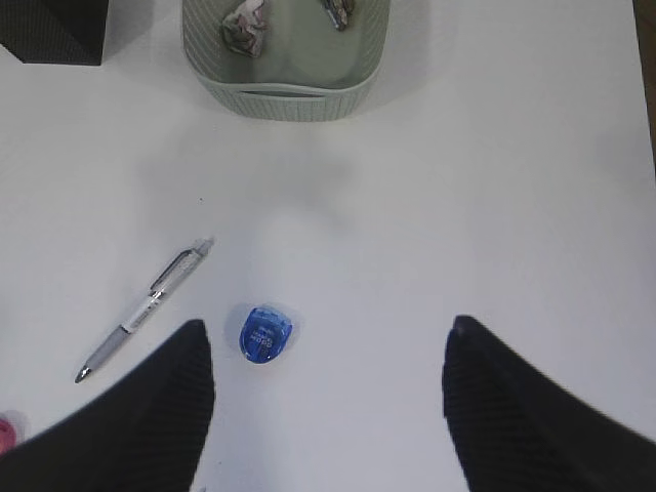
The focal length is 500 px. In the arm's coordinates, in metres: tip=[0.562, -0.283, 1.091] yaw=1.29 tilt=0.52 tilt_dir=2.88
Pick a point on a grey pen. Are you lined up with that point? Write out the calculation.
Grey pen: pixel (190, 258)
Where the gripper would land: (321, 289)
Offset right in the picture ≈ -0.108 m
Offset up in the picture ≈ 0.026 m
Picture right, in the arm's axes = (cos(yaw), sin(yaw)) = (cos(1.29), sin(1.29)) = (0.277, 0.961)
Picture up, in the arm's axes = (-sin(yaw), cos(yaw)) = (-0.961, 0.277)
Move = offset right · picture right + offset up · picture up = -0.108 · (0.277, 0.961) + 0.026 · (-0.961, 0.277) = (-0.055, -0.097) m
New position = tip + move = (0.562, -0.283) + (-0.055, -0.097) = (0.507, -0.380) m
Length of the move = √((-0.055)² + (-0.097)²) = 0.112 m
Lined up (within 0.02 m)? 0.112 ≥ 0.02, so no
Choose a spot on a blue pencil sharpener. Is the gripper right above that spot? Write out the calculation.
Blue pencil sharpener: pixel (268, 327)
Where the gripper would land: (321, 289)
Offset right in the picture ≈ -0.043 m
Offset up in the picture ≈ -0.029 m
Picture right, in the arm's axes = (cos(yaw), sin(yaw)) = (cos(1.29), sin(1.29)) = (0.277, 0.961)
Picture up, in the arm's axes = (-sin(yaw), cos(yaw)) = (-0.961, 0.277)
Move = offset right · picture right + offset up · picture up = -0.043 · (0.277, 0.961) + (-0.029) · (-0.961, 0.277) = (0.016, -0.049) m
New position = tip + move = (0.562, -0.283) + (0.016, -0.049) = (0.578, -0.332) m
Length of the move = √(0.016² + (-0.049)²) = 0.052 m
Lined up (within 0.02 m)? 0.052 ≥ 0.02, so no
